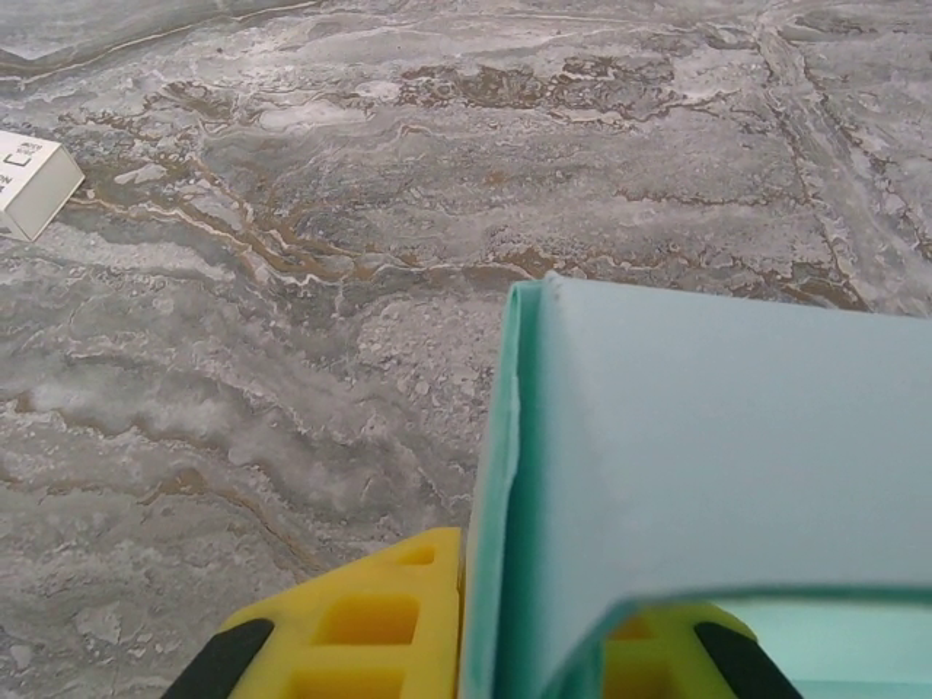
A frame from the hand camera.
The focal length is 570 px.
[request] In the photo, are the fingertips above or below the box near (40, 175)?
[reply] Below
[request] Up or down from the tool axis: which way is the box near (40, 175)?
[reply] Up
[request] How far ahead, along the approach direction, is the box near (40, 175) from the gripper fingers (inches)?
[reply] Around 4.4 in
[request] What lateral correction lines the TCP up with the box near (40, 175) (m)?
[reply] Left 0.136 m
